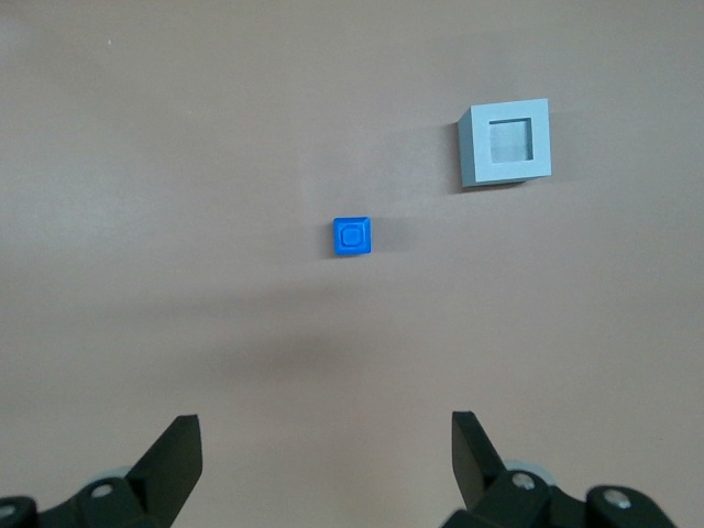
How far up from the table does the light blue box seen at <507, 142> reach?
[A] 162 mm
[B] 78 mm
B
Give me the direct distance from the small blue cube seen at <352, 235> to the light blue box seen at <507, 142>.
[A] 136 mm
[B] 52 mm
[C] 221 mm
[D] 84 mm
C
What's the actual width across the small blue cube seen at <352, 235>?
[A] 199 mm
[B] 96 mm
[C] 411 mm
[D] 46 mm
D
